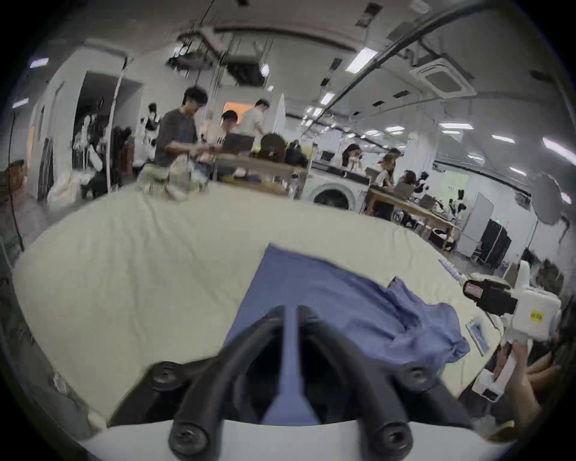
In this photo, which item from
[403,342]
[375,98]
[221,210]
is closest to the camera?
[403,342]

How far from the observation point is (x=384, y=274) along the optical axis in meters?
0.509

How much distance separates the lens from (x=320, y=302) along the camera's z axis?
0.340 m

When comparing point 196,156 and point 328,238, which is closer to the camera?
point 328,238

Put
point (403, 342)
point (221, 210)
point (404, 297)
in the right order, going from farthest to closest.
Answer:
1. point (221, 210)
2. point (404, 297)
3. point (403, 342)

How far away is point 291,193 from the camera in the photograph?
1700 millimetres

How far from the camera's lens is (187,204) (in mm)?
610

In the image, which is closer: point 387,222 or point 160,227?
point 160,227

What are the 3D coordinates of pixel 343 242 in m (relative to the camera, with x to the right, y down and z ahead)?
(0.219, 0.047, 0.657)

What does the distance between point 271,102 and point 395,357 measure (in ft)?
21.819

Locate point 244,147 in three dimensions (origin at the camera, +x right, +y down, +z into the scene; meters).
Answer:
(-0.419, -0.812, 1.496)

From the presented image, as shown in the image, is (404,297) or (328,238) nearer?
(404,297)

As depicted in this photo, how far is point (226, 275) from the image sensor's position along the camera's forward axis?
351mm

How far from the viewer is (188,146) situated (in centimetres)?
120.7

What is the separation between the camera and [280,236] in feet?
1.897

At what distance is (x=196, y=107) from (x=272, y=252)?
1597mm

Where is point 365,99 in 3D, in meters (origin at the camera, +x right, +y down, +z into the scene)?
(3.650, -6.200, 5.948)

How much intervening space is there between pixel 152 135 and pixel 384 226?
158.58 inches

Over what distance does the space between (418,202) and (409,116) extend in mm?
6052

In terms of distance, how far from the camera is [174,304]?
247mm

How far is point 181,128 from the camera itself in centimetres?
120.9

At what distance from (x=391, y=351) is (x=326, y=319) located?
0.507ft

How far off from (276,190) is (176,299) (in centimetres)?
158.0
